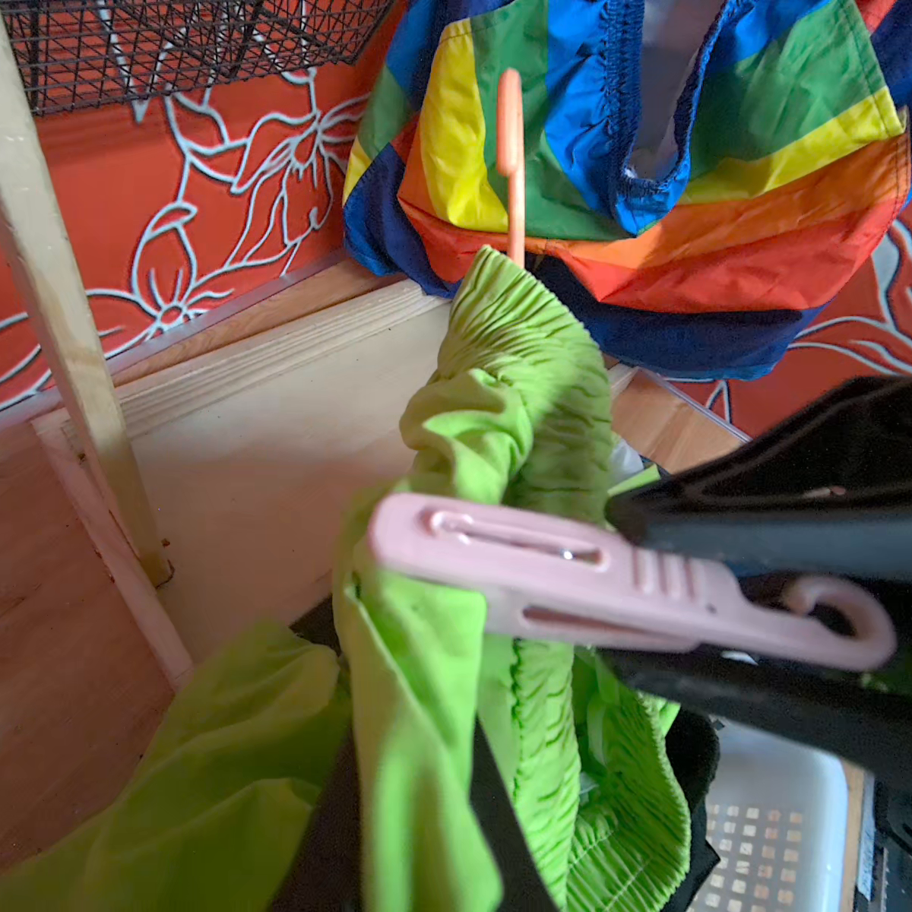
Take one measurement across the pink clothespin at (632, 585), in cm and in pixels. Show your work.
Physical size ≈ 1.9 cm
Edges: (620, 648), (640, 548)
Size in pixels = √((640 - 620)² + (648 - 548)²) = 102 px
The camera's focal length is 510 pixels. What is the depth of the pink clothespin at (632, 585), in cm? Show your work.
Distance from the camera = focal length · physical size / size in pixels = 510 · 1.9 / 102 = 9.5 cm
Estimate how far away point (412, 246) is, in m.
0.560
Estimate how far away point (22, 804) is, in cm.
29.3
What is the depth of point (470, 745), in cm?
7.9
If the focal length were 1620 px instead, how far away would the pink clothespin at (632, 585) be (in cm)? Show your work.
Distance from the camera = focal length · physical size / size in pixels = 1620 · 1.9 / 102 = 30.2 cm
